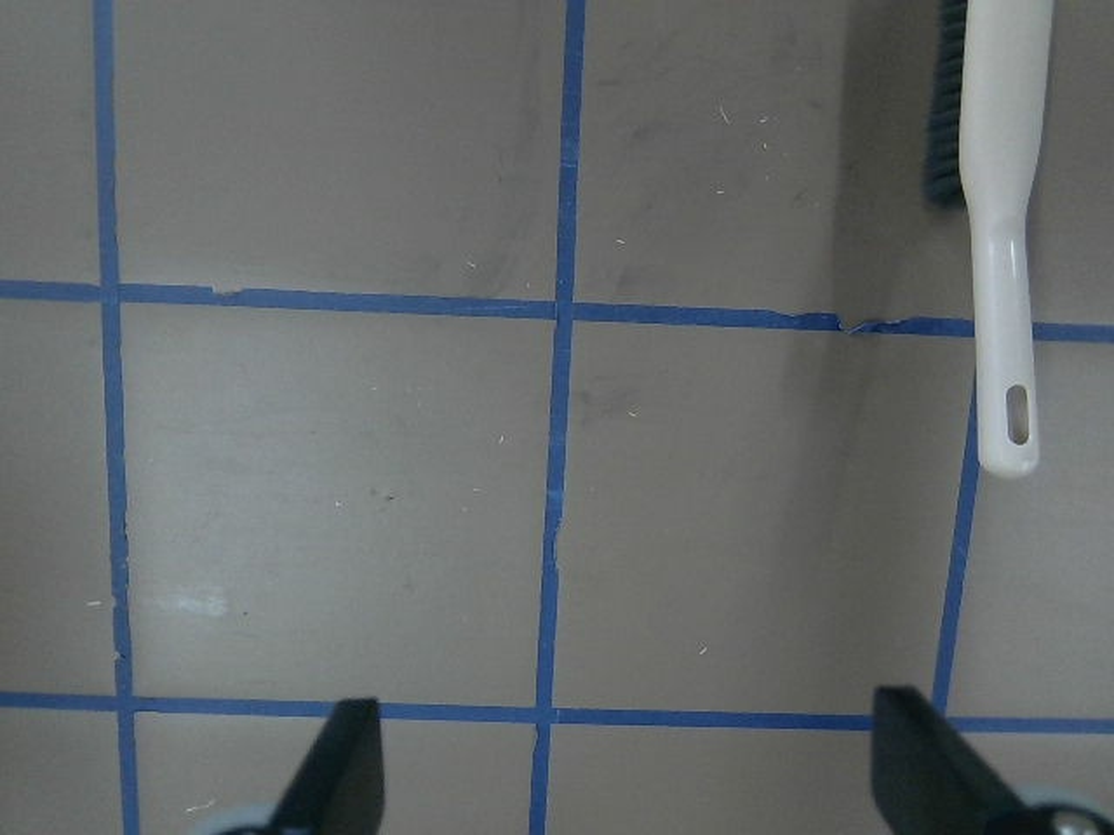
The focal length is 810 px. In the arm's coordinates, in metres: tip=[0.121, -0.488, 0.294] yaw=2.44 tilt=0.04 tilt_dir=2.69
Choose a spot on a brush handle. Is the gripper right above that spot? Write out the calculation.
Brush handle: pixel (1006, 39)
Where the gripper would land: (567, 473)
Error right in the image ≈ 0.209 m
Error up in the image ≈ 0.210 m
Image right, in the arm's axes = (cos(yaw), sin(yaw)) = (cos(2.44), sin(2.44)) = (-0.764, 0.645)
Image up, in the arm's axes = (-sin(yaw), cos(yaw)) = (-0.645, -0.764)
Move = error right × image right + error up × image up = 0.209 × (-0.764, 0.645) + 0.210 × (-0.645, -0.764) = (-0.295, -0.026) m
Goal = tip + move = (0.121, -0.488) + (-0.295, -0.026) = (-0.174, -0.514) m
Distance to move = √((-0.295)² + (-0.026)²) = 0.296 m
Lined up (within 0.02 m)? 0.296 ≥ 0.02, so no
